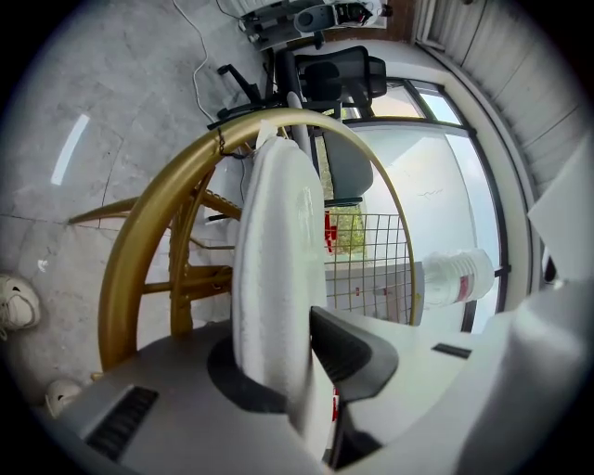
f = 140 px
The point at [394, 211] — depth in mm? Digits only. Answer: 1069
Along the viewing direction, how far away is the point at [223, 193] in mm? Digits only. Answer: 630
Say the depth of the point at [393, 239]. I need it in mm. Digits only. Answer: 1049
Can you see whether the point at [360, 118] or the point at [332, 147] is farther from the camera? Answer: point at [360, 118]
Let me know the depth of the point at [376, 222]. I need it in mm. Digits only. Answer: 1108
